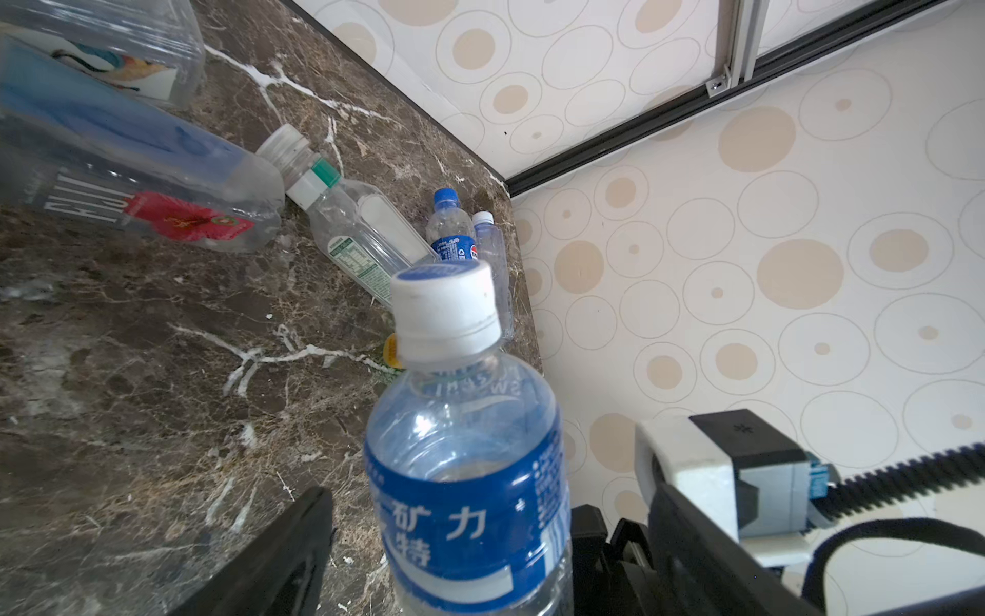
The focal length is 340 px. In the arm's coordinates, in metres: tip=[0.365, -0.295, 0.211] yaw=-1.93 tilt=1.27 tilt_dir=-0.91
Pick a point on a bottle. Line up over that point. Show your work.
Bottle: at (463, 480)
Spot straight below the gripper: (165, 508)
Error right in the picture ≈ -0.013 m, after correcting for the viewing angle (in raw pixels, the point is right of the landing spot)
Error up in the picture ≈ 0.006 m
Picture right, in the arm's axes = (cos(yaw), sin(yaw)) = (cos(-1.93), sin(-1.93)) = (-0.352, -0.936)
Picture up, in the arm's axes = (-sin(yaw), cos(yaw)) = (0.936, -0.352)
Move = error right × picture right + error up × picture up = -0.013 × (-0.352, -0.936) + 0.006 × (0.936, -0.352) = (0.010, 0.010) m
Goal = tip + move = (0.365, -0.295) + (0.010, 0.010) = (0.375, -0.285) m
Length of the move = √(0.010² + 0.010²) = 0.014 m
Lined up already (within 0.02 m)? 0.014 < 0.02, so yes
